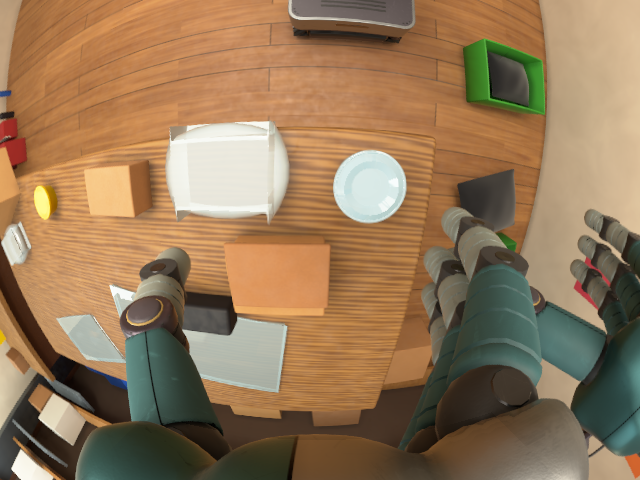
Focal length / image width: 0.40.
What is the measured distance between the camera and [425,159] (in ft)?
1.82

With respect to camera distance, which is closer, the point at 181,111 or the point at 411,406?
the point at 181,111

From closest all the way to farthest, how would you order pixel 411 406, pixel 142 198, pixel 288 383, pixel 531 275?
pixel 142 198
pixel 288 383
pixel 531 275
pixel 411 406

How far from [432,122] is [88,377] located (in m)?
3.73

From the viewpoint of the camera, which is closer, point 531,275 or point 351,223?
point 351,223

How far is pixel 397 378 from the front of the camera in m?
1.57

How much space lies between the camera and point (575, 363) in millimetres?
88

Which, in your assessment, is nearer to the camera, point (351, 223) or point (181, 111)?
point (351, 223)

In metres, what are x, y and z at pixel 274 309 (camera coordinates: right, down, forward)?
(-0.107, 0.163, 0.577)

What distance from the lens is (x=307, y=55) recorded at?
1.04 m

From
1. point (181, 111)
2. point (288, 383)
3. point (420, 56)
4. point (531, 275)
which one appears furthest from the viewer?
point (531, 275)

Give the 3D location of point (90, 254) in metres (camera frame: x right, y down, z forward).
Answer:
(-0.813, 0.051, 0.643)

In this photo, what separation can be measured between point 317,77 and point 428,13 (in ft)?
2.50

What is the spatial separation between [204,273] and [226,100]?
3.081 feet

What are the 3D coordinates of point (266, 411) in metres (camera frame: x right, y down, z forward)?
(-0.417, 1.336, 1.644)

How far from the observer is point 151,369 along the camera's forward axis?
79mm

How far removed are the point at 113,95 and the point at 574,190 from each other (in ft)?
9.45

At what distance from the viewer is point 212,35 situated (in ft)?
3.13

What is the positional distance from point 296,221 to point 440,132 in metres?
1.07

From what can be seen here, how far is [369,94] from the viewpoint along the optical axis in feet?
3.69

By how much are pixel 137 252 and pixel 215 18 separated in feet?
4.08

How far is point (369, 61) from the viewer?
105.0cm

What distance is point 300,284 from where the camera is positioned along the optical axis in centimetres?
53.4
